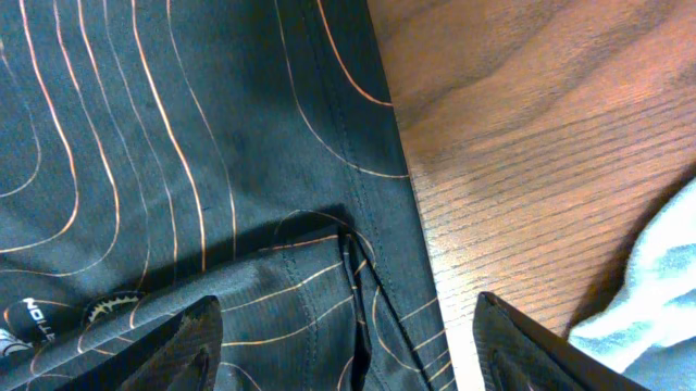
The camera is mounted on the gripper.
> Which way should I jog the tool to line it up with the dark garment at 203,173, left or right?
Left
> Looking at this frame, how far are the fingertips from the light blue garment at 636,337? A rough figure will do. Don't use digits.
Twelve centimetres
> In the robot's wrist image, does the tool tip move up or down to aim at the dark garment at 203,173?
Up
> How far does the hand have to reach forward to get level with the dark garment at 203,173? A rough figure will do. Don't use digits.
Four centimetres
